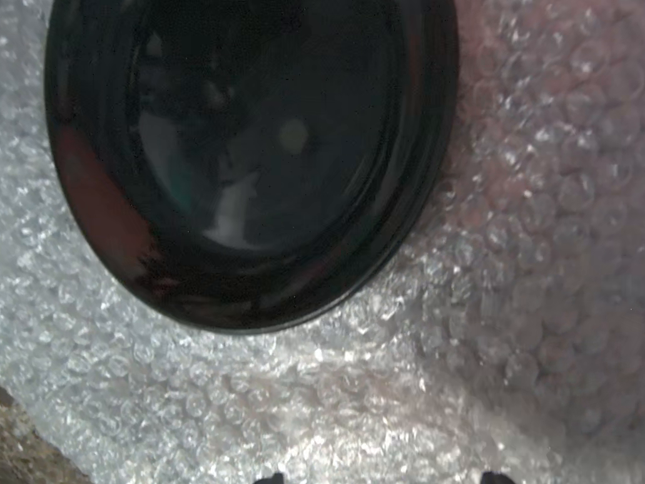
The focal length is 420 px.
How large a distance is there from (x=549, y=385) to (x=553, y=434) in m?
0.015

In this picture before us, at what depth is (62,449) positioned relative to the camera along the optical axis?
0.207 meters

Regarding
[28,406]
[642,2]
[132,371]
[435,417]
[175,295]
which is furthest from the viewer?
[28,406]

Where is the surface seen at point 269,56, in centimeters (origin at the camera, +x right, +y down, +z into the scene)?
(-1.5, -5.4, 13.7)

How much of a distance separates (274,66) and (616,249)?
0.379 ft

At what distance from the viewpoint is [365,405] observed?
14.6 centimetres

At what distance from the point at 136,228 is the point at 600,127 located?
0.157 m

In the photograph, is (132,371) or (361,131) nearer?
(361,131)

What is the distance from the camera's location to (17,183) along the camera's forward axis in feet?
0.664

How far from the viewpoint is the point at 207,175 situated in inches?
6.04

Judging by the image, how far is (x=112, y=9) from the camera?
15.3 cm

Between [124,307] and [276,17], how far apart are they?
0.403 feet

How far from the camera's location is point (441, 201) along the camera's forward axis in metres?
0.132

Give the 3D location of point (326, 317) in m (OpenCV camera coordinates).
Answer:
(0.002, 0.025, 0.150)

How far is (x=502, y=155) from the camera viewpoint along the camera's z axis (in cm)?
12.4

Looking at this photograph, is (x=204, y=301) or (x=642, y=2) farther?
(x=204, y=301)

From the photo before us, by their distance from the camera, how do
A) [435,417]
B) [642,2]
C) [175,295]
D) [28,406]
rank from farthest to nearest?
1. [28,406]
2. [175,295]
3. [435,417]
4. [642,2]

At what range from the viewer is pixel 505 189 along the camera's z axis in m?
0.124

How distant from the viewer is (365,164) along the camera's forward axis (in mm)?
132

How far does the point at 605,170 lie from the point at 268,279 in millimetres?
109

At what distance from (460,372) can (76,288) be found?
0.163 meters

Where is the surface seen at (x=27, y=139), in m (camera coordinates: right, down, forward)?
(-0.123, -0.040, 0.198)

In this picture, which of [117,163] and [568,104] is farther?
[117,163]
